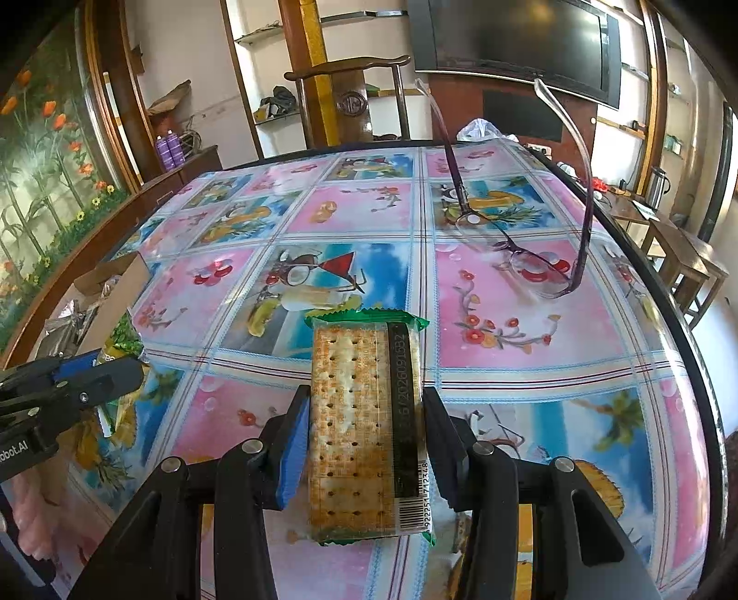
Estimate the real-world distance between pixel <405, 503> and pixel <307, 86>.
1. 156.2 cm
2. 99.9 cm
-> 1. 156.2 cm
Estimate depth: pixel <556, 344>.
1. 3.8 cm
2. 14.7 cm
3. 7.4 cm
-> 2. 14.7 cm
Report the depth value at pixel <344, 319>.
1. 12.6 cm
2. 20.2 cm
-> 1. 12.6 cm
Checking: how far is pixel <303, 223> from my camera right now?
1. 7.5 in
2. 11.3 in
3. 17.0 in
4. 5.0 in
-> 2. 11.3 in
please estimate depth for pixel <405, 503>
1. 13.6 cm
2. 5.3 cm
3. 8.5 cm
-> 3. 8.5 cm
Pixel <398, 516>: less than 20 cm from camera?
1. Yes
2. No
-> 1. Yes
